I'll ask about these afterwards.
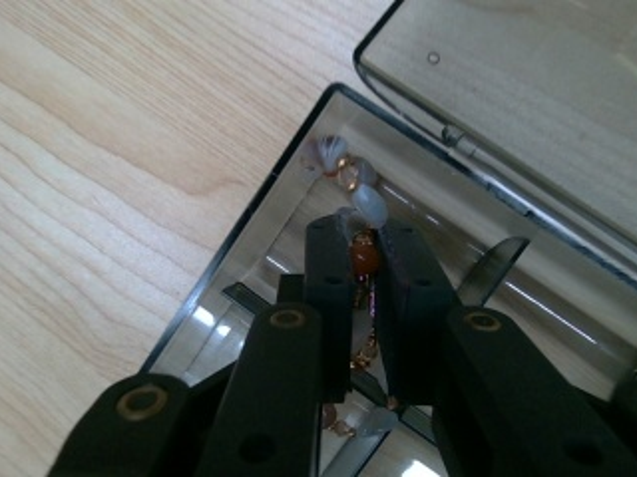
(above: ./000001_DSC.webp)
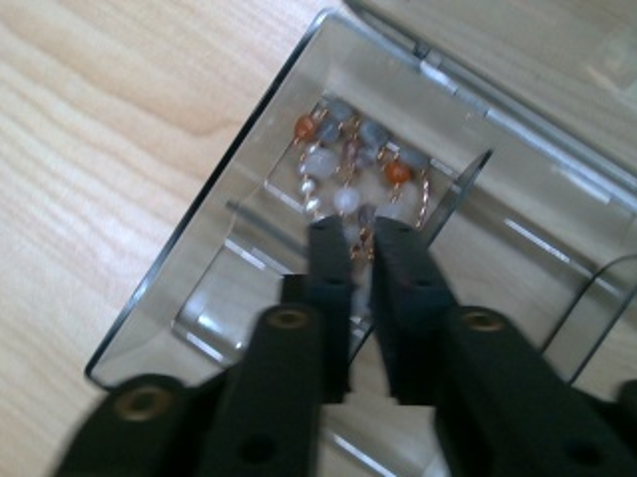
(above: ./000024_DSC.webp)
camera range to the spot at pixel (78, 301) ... 16.8cm.
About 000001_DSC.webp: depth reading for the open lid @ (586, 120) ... 13.4cm.
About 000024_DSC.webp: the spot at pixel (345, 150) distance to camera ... 15.7cm.
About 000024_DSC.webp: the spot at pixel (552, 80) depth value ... 15.5cm.
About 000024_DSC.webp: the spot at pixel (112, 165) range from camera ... 16.8cm.
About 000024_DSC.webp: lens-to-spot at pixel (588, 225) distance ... 14.9cm.
